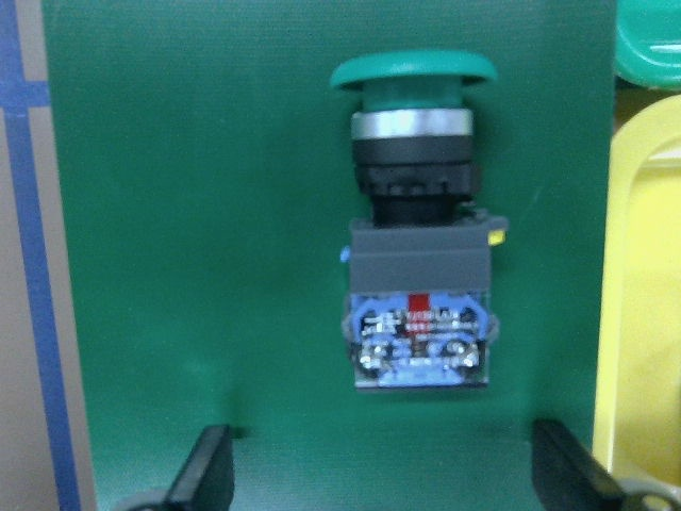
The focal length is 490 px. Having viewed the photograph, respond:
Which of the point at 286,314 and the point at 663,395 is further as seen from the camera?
the point at 663,395

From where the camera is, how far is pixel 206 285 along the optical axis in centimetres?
13.8

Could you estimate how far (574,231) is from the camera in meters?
0.136

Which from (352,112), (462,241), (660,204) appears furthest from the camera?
(660,204)

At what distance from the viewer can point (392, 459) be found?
0.146 metres

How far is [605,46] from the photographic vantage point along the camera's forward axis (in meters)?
0.128

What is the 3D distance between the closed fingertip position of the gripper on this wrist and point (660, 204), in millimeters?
150

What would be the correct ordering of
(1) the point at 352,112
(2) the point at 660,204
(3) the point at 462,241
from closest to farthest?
(3) the point at 462,241 < (1) the point at 352,112 < (2) the point at 660,204

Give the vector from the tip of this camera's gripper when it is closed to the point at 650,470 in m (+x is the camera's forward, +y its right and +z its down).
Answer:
(0.063, 0.128, 0.040)

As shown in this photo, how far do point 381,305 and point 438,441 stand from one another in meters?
0.056

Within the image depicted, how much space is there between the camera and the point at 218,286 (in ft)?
0.452

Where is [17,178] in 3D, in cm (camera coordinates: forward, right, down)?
(20.4, -13.5, -3.2)

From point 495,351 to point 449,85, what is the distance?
0.246ft

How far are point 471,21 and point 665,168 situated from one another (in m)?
0.124

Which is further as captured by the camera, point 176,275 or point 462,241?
point 176,275

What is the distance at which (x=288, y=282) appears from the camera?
138 mm

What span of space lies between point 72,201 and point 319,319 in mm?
74

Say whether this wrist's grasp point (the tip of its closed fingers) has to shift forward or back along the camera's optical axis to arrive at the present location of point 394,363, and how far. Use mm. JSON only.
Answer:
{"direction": "back", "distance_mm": 41}

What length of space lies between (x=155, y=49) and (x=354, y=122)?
57 mm

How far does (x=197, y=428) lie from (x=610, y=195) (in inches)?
6.22

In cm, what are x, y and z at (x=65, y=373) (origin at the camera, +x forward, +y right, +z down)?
(21.7, -12.2, 5.2)

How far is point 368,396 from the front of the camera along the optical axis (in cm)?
14.3

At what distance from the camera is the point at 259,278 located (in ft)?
0.451

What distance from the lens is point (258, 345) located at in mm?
141

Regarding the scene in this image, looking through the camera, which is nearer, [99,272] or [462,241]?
[462,241]

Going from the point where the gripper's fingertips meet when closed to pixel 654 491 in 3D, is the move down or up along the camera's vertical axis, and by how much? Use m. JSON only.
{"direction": "down", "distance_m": 0.049}

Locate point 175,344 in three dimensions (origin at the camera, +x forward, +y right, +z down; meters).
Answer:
(0.140, -0.047, 0.025)
